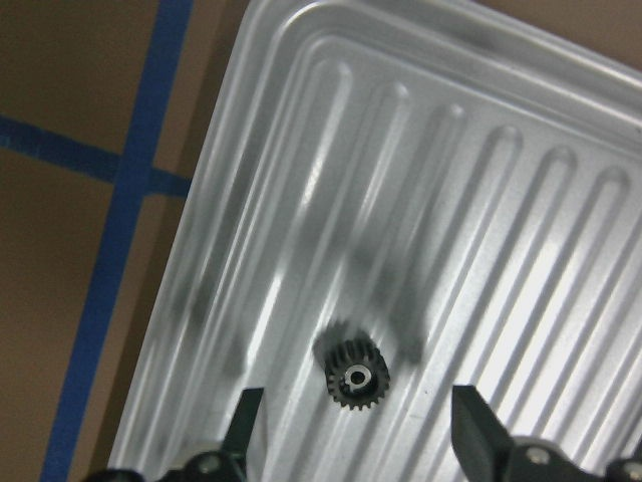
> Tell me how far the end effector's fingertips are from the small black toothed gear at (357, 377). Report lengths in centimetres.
1.2
